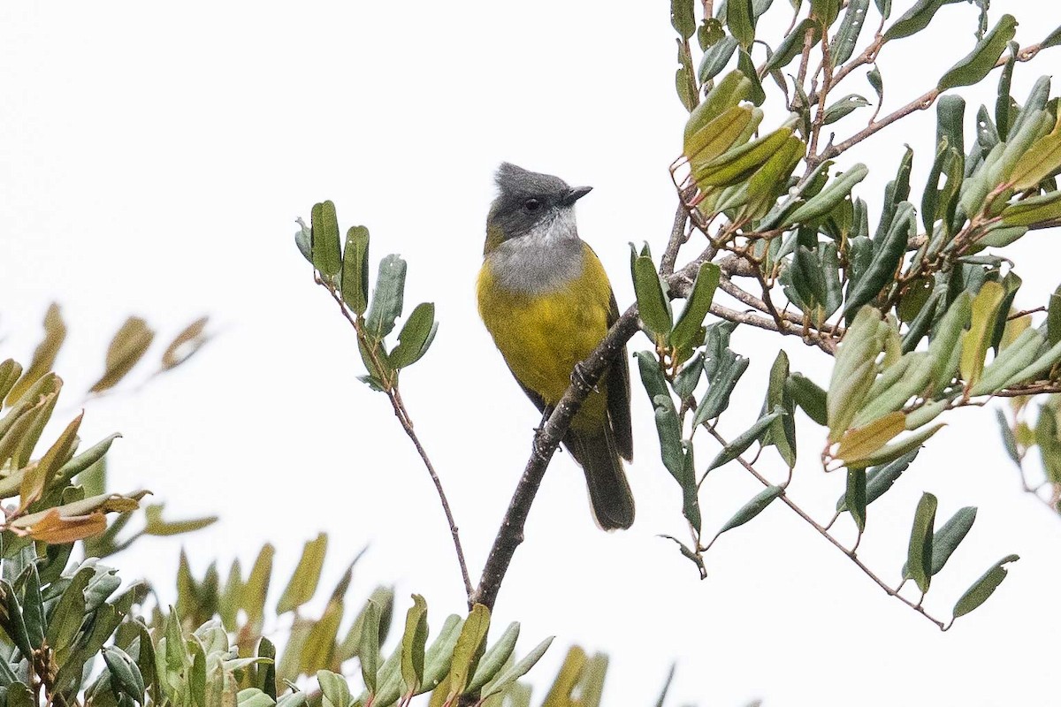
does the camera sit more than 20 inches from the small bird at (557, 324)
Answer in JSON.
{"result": true}

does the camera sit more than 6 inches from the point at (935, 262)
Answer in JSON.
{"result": true}

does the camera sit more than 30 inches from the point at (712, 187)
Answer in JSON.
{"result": false}

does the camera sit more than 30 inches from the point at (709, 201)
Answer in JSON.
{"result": false}

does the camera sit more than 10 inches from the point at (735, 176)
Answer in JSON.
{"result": true}

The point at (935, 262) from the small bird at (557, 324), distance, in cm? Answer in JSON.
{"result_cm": 29.8}

